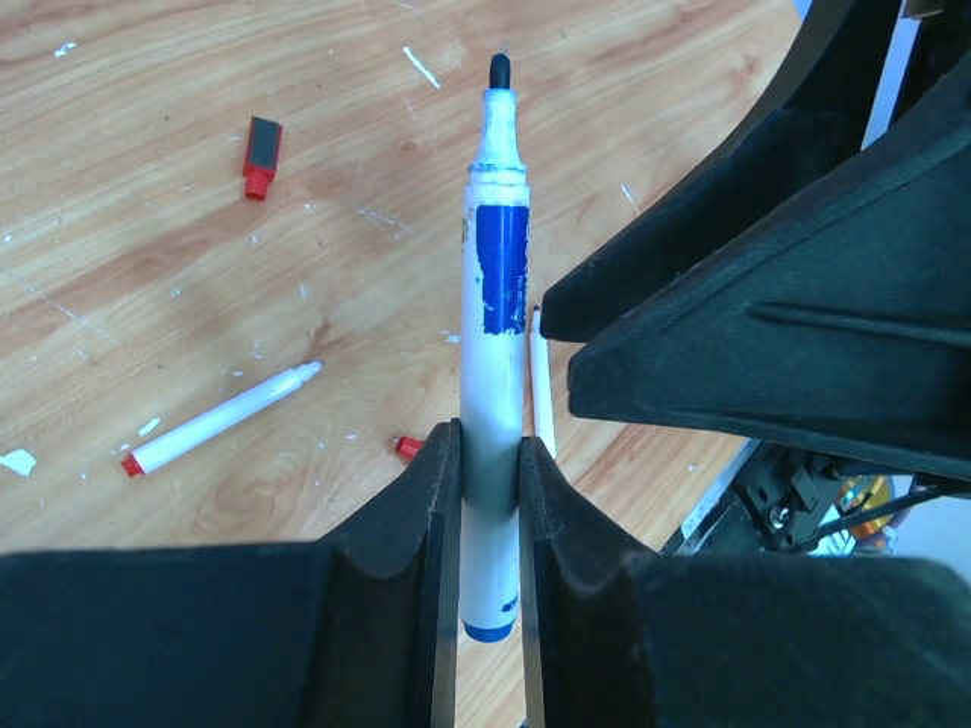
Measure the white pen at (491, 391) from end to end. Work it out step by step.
Actual size ≈ 13.6 cm
Opposite edges: (486, 640), (500, 55)
Size in the image = √((500 − 486)² + (640 − 55)²) = 585 px
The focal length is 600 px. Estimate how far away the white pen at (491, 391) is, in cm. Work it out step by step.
Depth = focal length × actual size ÷ size in the image = 600 × 13.6 ÷ 585 = 13.9 cm
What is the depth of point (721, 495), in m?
0.373
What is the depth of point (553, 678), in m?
0.062
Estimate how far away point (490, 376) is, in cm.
13.1
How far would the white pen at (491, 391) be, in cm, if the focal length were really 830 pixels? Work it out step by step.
Depth = focal length × actual size ÷ size in the image = 830 × 13.6 ÷ 585 = 19.3 cm
